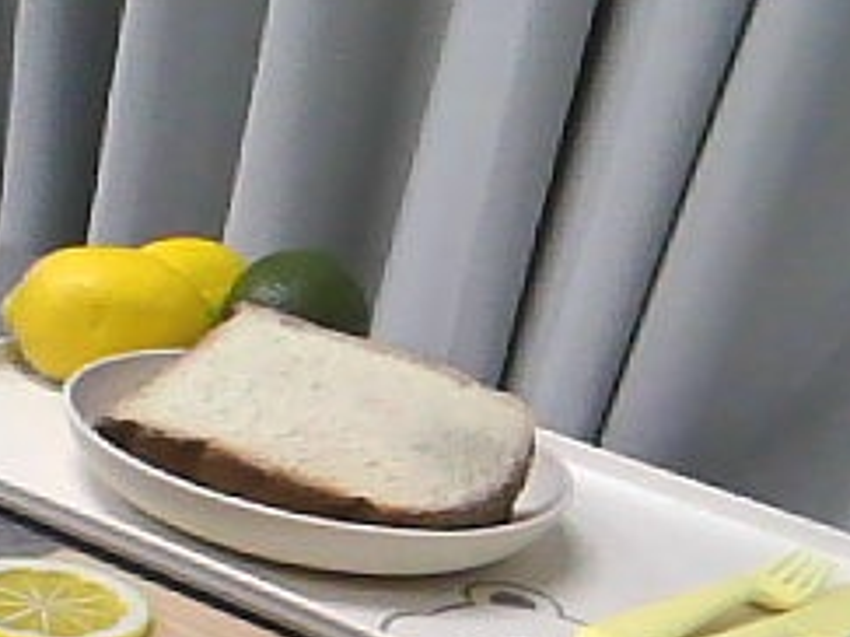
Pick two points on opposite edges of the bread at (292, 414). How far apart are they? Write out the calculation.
Actual size ≈ 13.7 cm
Edges: (164, 373), (520, 488)
Size in pixels = √((520 - 164)² + (488 - 373)²) = 374 px
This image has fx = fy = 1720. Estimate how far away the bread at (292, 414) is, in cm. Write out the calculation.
Distance from the camera = focal length × actual size / size in pixels = 1720 × 13.7 / 374 = 63.0 cm
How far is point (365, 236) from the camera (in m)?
0.907
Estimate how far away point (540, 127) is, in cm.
80.5
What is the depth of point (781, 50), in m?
0.741
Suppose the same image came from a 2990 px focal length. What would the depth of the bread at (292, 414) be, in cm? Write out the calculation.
Distance from the camera = focal length × actual size / size in pixels = 2990 × 13.7 / 374 = 109.5 cm
